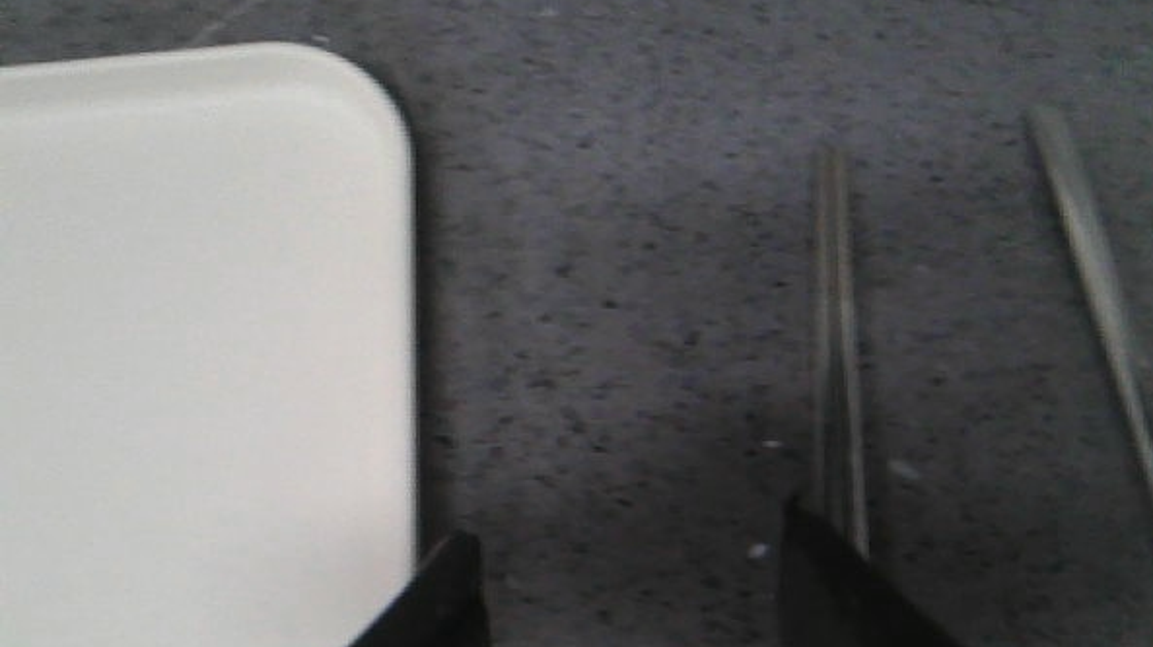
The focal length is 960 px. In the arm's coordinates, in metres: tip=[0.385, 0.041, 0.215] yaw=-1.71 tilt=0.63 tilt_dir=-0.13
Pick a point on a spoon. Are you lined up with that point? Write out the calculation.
Spoon: at (1111, 317)
Spot straight below the gripper: (643, 598)
Gap right in the image ≈ 0.111 m
Gap up in the image ≈ 0.062 m
Image right, in the arm's axes = (cos(yaw), sin(yaw)) = (cos(-1.71), sin(-1.71)) = (-0.139, -0.990)
Image up, in the arm's axes = (-sin(yaw), cos(yaw)) = (0.990, -0.139)
Move = gap right × image right + gap up × image up = 0.111 × (-0.139, -0.990) + 0.062 × (0.990, -0.139) = (0.046, -0.119) m
Target = tip + move = (0.385, 0.041) + (0.046, -0.119) = (0.431, -0.078) m
Distance to move = √(0.046² + (-0.119)²) = 0.128 m
Lined up (within 0.02 m)? 0.128 ≥ 0.02, so no
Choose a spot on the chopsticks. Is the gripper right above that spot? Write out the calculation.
Chopsticks: at (846, 335)
Spot straight below the gripper: (643, 598)
Gap right in the image ≈ 0.049 m
Gap up in the image ≈ 0.059 m
Image right, in the arm's axes = (cos(yaw), sin(yaw)) = (cos(-1.71), sin(-1.71)) = (-0.139, -0.990)
Image up, in the arm's axes = (-sin(yaw), cos(yaw)) = (0.990, -0.139)
Move = gap right × image right + gap up × image up = 0.049 × (-0.139, -0.990) + 0.059 × (0.990, -0.139) = (0.052, -0.057) m
Target = tip + move = (0.385, 0.041) + (0.052, -0.057) = (0.437, -0.016) m
Distance to move = √(0.052² + (-0.057)²) = 0.077 m
Lined up (within 0.02 m)? 0.077 ≥ 0.02, so no
